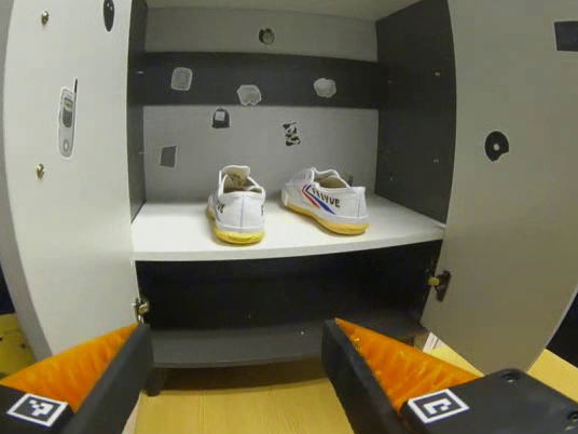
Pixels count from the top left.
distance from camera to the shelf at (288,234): 48.2 centimeters
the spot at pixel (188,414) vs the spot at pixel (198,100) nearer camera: the spot at pixel (188,414)
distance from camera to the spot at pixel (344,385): 11.9 centimeters
